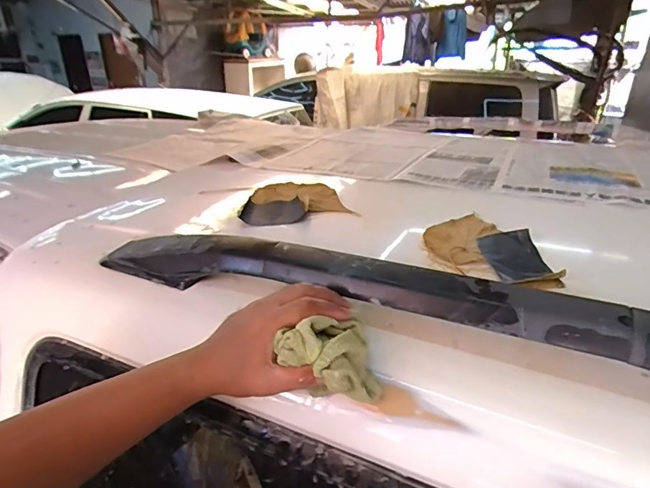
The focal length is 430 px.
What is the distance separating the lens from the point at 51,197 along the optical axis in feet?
2.819

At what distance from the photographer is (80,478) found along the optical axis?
37.9 cm

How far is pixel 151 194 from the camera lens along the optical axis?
1011 millimetres

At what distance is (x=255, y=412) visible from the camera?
0.431 metres

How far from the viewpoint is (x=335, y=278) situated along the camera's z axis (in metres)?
0.458

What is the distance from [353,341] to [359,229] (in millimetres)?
292

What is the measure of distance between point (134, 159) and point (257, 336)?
0.904m

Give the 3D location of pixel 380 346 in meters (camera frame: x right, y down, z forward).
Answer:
(0.053, 0.099, 0.417)

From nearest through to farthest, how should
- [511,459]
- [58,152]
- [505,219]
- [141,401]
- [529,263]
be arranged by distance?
1. [511,459]
2. [141,401]
3. [529,263]
4. [505,219]
5. [58,152]

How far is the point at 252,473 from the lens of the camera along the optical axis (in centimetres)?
44.5

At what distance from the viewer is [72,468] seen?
37.4 cm

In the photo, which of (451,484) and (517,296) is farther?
(517,296)

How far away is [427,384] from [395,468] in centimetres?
7.7

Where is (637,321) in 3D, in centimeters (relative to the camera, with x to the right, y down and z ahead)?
(25.2, 6.3, 35.1)

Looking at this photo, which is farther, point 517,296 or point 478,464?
point 517,296

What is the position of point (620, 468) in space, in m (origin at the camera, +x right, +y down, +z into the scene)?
(0.219, 0.166, 0.322)

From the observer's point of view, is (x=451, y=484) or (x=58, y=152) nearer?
(x=451, y=484)

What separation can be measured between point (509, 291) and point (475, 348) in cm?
6.4

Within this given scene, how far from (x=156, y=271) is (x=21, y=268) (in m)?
0.288

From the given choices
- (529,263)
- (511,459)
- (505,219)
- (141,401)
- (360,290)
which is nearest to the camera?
(511,459)

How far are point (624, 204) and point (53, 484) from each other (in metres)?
0.799

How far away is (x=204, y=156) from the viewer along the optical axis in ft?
3.869

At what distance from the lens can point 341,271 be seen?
45.9 cm
